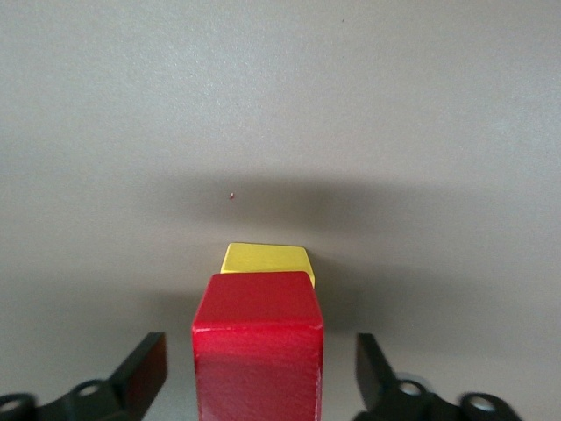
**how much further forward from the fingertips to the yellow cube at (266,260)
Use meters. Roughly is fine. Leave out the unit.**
0.03

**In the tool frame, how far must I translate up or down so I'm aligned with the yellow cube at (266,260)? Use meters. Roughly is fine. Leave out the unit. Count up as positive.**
0.03

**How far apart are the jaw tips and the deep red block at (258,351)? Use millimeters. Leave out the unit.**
44

